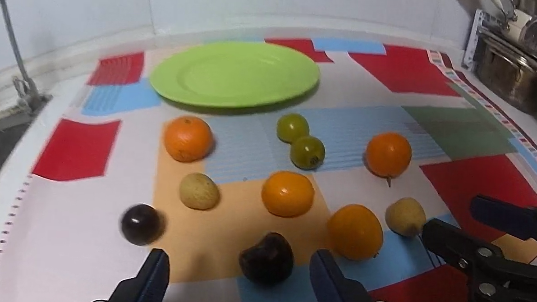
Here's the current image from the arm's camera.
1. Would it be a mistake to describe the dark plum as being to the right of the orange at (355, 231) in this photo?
Yes
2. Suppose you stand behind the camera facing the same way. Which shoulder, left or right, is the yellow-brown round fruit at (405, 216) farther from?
Left
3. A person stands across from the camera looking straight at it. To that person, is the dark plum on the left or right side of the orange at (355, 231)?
Right
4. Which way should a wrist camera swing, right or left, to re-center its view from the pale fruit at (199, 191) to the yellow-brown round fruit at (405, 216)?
Right
